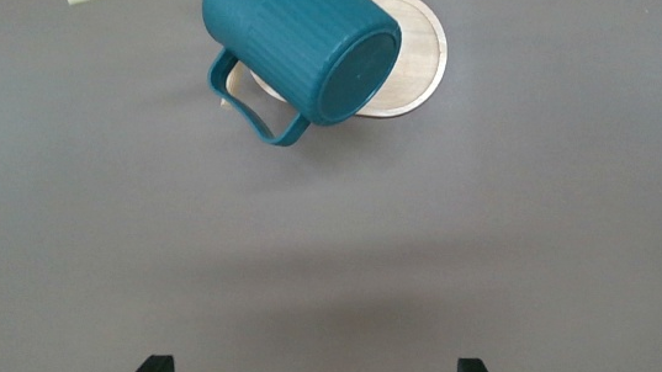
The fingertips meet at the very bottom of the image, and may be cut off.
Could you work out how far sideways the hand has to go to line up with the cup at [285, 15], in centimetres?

2.3 to the left

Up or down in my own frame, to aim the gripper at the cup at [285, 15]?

up

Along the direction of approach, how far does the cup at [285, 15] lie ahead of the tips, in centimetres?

10.5

